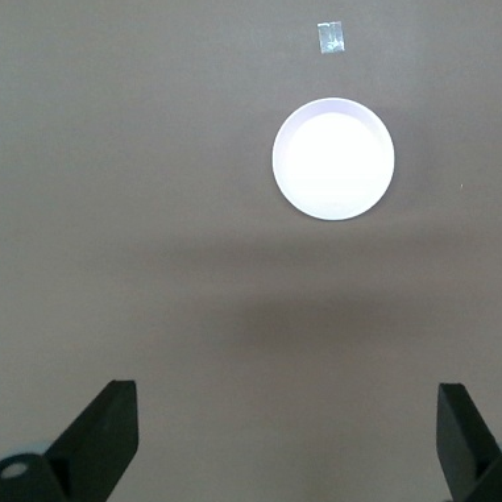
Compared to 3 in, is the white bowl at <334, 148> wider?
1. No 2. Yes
2
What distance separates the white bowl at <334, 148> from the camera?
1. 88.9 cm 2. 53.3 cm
2
